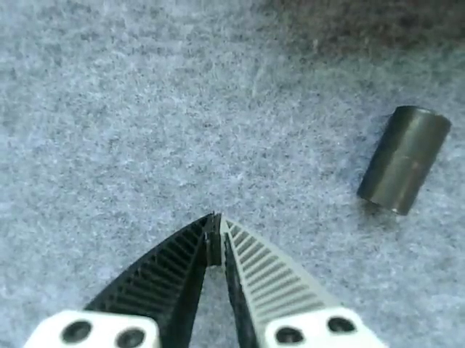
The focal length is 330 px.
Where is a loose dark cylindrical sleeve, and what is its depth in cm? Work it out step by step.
Position in the image: (403, 160)
Opposite edges: (381, 206), (426, 109)
Span in pixels = √((426 − 381)² + (206 − 109)²) = 107 px
Actual span ≈ 3.2 cm
Distance = focal length × actual span / span in pixels = 330 × 3.2 / 107 = 9.9 cm
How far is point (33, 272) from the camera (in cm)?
12.5
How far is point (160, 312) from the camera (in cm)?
8.0
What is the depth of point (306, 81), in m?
0.11
